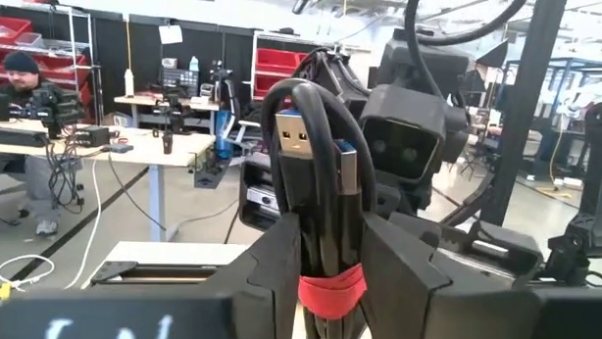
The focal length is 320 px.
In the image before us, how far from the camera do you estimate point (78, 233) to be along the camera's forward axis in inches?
90.82

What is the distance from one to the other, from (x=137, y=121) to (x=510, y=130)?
164.45 inches

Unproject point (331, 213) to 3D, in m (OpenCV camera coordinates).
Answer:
(0.010, 0.014, 0.101)

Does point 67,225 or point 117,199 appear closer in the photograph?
point 67,225

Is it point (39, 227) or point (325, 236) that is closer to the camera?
point (325, 236)

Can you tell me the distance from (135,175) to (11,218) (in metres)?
1.17

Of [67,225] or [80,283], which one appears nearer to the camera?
[80,283]

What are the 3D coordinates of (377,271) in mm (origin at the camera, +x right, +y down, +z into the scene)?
(21, 28, 86)

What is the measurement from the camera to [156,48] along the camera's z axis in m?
4.18

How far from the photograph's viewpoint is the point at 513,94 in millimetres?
548

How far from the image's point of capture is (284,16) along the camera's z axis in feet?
15.08

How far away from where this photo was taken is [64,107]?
1.84 metres

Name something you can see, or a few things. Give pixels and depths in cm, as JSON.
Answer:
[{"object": "silver USB plug", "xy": [292, 137], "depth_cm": 10.1}]

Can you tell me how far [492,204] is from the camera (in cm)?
59.1

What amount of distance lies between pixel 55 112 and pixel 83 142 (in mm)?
260

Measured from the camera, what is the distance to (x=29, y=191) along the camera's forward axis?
2419 millimetres

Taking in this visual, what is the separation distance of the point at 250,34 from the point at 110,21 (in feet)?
5.83

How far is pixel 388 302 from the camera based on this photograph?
0.08 m
